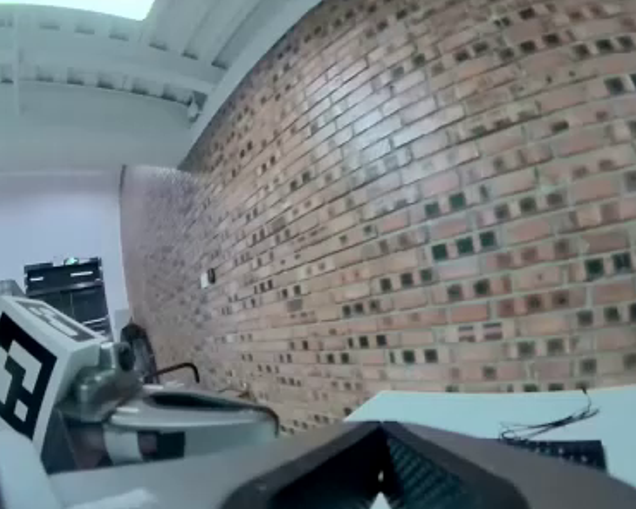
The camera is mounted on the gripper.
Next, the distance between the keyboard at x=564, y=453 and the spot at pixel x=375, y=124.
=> 96.7 cm
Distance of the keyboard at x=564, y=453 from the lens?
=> 21.1 cm
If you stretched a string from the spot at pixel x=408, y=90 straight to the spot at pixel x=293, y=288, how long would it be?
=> 85.0 cm
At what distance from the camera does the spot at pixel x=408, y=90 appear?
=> 72.2 cm
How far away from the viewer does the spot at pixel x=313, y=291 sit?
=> 102.7 cm
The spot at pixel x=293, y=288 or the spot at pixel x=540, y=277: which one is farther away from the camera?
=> The spot at pixel x=293, y=288
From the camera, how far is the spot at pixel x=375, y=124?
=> 80.9 cm
